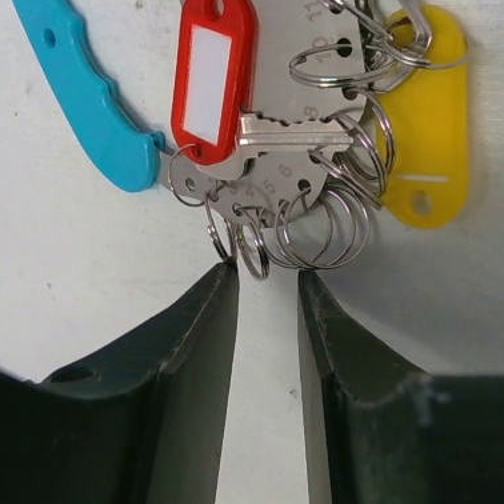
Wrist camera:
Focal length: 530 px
Q1. The yellow tag located at 426,195 sits toward which compass direction, east or west, if this photo was taken with the camera level and looking south?
A1. west

Q2. Would pulling the small silver key located at 260,135 toward the yellow tag located at 426,195 mean dragging it to the left in the image?
A2. no

